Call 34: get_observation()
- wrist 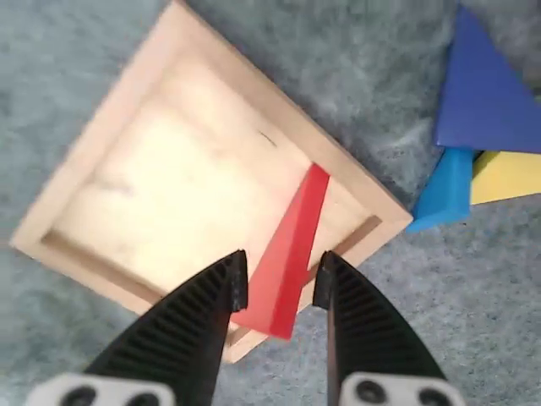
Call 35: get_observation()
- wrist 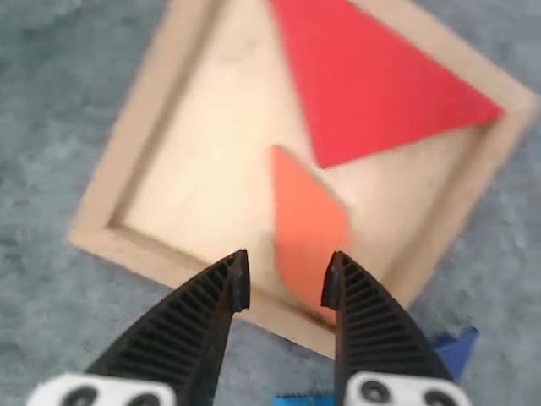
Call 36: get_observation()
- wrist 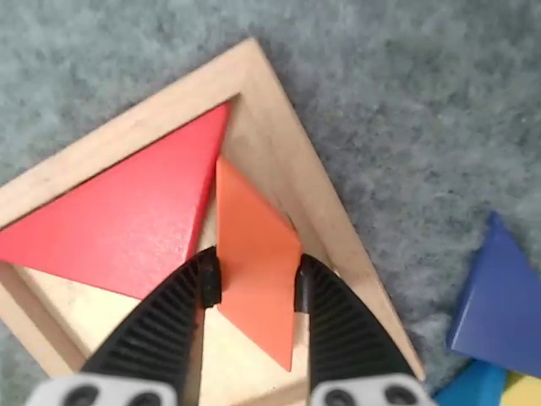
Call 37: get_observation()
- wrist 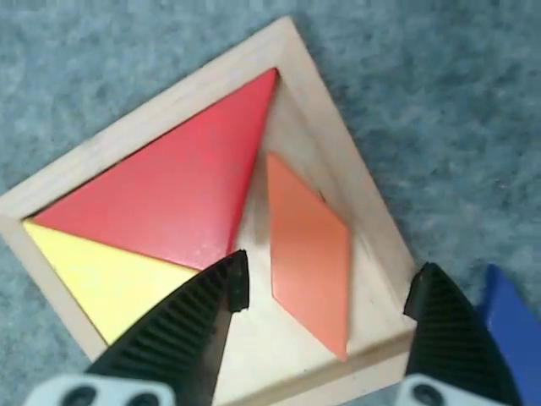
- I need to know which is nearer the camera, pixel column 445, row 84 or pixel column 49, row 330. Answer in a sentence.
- Pixel column 445, row 84 is nearer the lens.
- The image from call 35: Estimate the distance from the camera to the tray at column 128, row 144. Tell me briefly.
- Depth: 124 millimeters.
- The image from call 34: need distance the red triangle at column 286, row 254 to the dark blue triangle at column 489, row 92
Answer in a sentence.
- I'd say 89 millimeters.
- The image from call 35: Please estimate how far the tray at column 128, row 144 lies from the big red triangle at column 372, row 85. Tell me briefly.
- Around 82 millimeters, point to point.
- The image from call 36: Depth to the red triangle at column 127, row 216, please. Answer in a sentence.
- It's roughly 118 millimeters from the lens.
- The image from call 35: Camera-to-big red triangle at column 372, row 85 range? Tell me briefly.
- About 128 millimeters from the camera.
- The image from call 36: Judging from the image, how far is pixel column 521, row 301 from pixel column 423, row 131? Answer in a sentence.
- They're about 60 millimeters apart.
